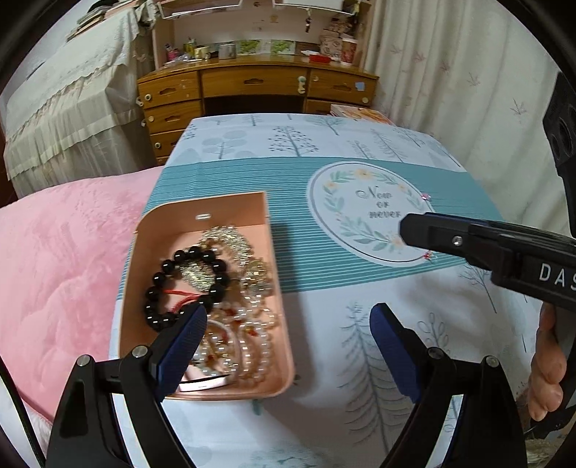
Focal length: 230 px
Please compare the surface at (159, 200) and the surface at (172, 172) and say which is nearer to the camera.
Answer: surface at (159, 200)
From the camera, how far is the surface at (260, 265)? Report lengths in inches. Leave out the unit.
Answer: 8.3
What depth would a depth sensor at the camera report for the surface at (316, 256)? Report lengths in inches. Leave out the unit.
Answer: 9.1
The surface at (222, 329) closer than 3 in to the lens? Write 1 for yes and 0 for no.
Answer: 0
Need to know the nearer one: the surface at (430, 314) or the surface at (466, 210).
Answer: surface at (430, 314)
